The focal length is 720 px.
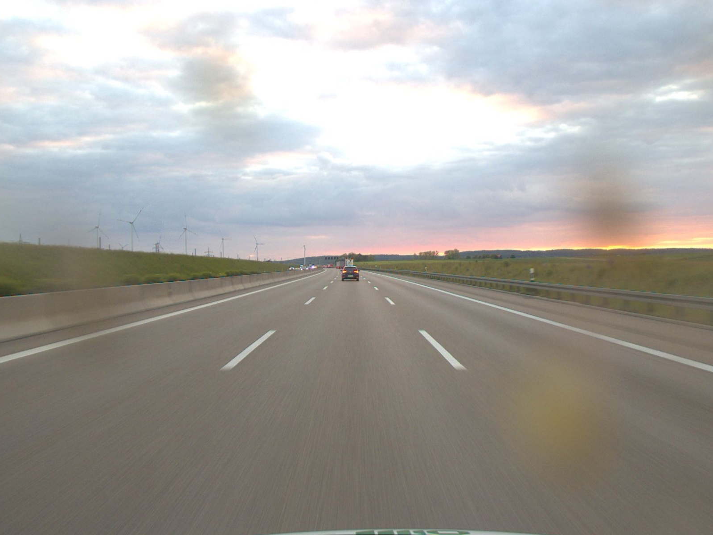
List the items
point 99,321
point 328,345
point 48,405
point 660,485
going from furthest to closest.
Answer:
point 99,321 → point 328,345 → point 48,405 → point 660,485

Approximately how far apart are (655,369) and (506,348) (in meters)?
3.00

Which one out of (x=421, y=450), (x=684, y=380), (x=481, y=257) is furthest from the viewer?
(x=481, y=257)

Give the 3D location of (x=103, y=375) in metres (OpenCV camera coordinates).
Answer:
(-3.44, 1.40, 9.89)

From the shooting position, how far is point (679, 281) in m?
26.1

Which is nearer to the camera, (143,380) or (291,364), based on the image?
(143,380)

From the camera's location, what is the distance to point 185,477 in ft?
17.1

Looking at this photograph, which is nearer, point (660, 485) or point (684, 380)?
point (660, 485)

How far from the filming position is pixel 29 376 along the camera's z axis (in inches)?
385

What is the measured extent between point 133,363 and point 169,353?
1259 mm

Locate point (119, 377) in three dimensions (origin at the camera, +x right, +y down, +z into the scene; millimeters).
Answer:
(-3174, 1404, 9740)

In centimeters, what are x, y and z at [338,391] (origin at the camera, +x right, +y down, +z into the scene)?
(-22, 142, 870)

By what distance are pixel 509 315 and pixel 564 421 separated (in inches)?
583

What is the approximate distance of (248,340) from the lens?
14.4m

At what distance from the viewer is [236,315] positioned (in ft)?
70.2

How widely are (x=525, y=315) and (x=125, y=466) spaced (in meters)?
17.4

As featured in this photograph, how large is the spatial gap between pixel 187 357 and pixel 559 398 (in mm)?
6100

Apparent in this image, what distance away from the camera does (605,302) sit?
26396 millimetres

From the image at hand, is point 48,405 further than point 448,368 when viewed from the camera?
No

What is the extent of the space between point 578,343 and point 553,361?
9.28 ft

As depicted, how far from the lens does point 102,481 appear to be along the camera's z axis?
5.10m

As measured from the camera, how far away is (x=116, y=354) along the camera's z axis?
39.9 feet

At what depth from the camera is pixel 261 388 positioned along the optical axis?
8860 millimetres
